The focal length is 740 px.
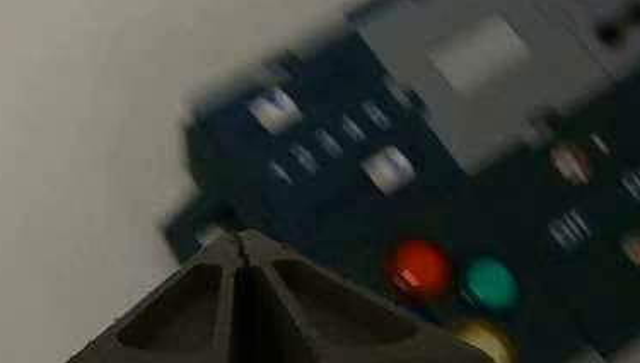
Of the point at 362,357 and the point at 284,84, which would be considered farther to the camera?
the point at 284,84

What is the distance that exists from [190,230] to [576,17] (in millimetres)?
239

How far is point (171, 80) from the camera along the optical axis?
450 millimetres

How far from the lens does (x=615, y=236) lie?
0.391 m

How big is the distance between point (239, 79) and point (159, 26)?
0.343ft

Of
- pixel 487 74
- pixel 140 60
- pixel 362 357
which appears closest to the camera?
pixel 362 357

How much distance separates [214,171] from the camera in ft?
1.211

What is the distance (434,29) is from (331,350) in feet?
1.118

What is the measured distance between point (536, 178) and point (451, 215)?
49 millimetres

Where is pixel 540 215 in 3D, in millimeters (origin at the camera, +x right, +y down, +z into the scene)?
(105, 16, 388)

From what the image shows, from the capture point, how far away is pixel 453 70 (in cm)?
40.4

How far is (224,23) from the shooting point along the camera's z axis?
464mm

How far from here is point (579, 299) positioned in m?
0.379

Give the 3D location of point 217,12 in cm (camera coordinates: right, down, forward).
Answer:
(-6.6, -10.8, 46.5)

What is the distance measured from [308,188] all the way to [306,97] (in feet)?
0.159

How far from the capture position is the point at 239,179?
0.369 metres

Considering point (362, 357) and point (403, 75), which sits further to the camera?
point (403, 75)

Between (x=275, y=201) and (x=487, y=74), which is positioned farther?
(x=487, y=74)

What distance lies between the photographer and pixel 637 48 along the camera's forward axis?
0.422 m

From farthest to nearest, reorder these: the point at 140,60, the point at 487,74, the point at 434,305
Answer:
the point at 140,60 > the point at 487,74 > the point at 434,305

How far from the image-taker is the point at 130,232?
1.389 feet

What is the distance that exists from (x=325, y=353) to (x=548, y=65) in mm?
355

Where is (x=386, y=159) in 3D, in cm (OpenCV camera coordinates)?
(3.2, -1.2, 38.1)
